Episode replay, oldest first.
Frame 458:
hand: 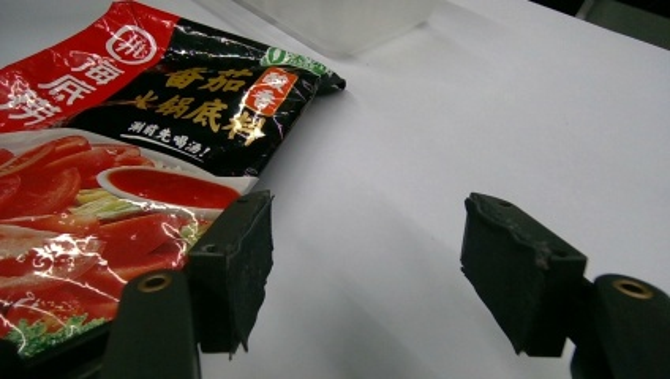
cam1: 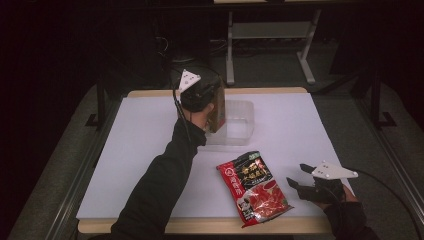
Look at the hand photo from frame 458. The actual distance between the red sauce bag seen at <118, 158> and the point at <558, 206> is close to 21 cm.
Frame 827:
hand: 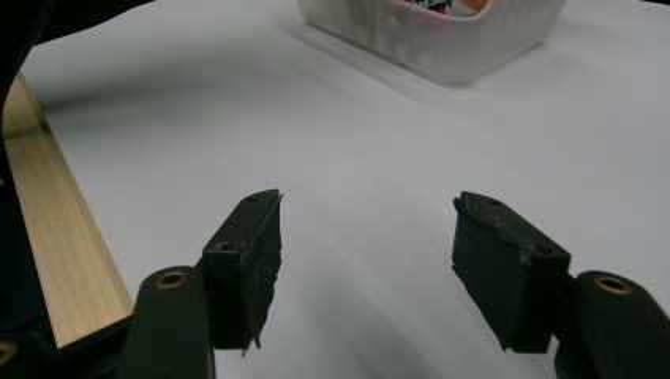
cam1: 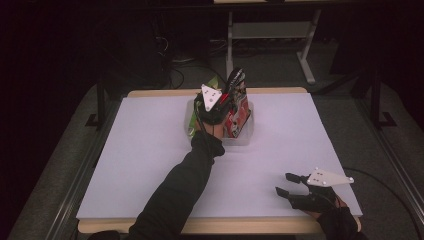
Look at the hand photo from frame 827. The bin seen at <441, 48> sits 24 cm from the camera.
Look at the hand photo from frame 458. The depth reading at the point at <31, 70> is 17 cm.
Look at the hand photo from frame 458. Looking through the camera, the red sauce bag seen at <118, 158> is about 14 cm away.
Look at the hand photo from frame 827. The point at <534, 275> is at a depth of 7 cm.
